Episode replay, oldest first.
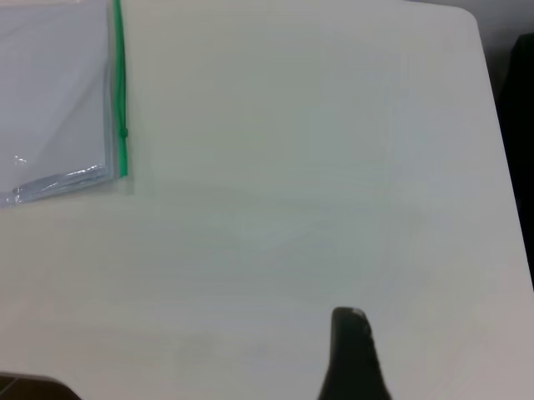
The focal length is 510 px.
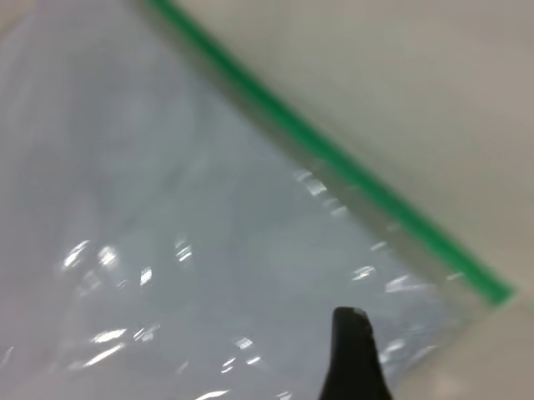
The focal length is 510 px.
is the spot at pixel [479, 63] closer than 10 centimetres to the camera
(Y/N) N
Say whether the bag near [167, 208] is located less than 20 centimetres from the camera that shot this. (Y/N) N
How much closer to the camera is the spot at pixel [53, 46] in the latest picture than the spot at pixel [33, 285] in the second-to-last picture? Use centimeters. 15.2
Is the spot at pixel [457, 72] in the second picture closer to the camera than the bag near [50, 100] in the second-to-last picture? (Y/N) Y
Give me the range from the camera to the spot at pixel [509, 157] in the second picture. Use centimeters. 24.0
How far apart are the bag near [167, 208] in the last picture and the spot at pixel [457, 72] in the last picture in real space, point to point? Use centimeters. 16.6
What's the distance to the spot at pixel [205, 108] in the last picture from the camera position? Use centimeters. 28.6
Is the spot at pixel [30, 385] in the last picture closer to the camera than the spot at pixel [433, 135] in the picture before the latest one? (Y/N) Y
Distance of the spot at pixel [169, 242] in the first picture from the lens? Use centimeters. 50.6
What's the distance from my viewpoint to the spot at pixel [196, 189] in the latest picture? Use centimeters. 27.4
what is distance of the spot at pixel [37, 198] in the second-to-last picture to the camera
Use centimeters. 52.6
